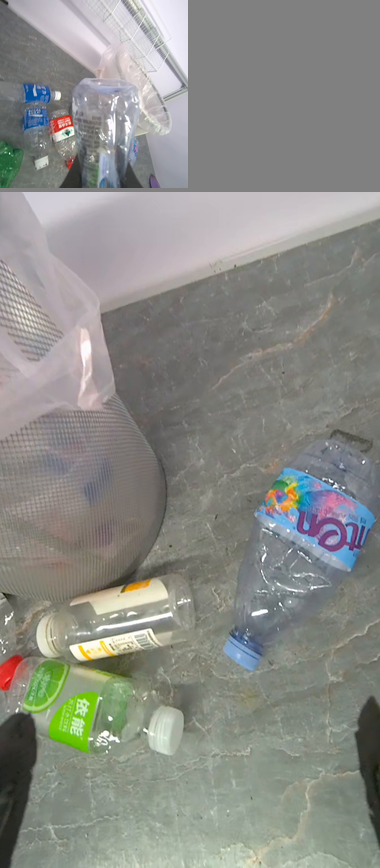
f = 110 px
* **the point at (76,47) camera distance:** 24.8in
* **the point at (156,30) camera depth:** 20.1in
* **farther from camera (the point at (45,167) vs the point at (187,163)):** the point at (187,163)
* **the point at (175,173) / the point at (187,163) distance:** 3.7in
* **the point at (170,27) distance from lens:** 19.9in
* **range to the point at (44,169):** 11.8in
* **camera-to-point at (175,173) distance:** 24.3in
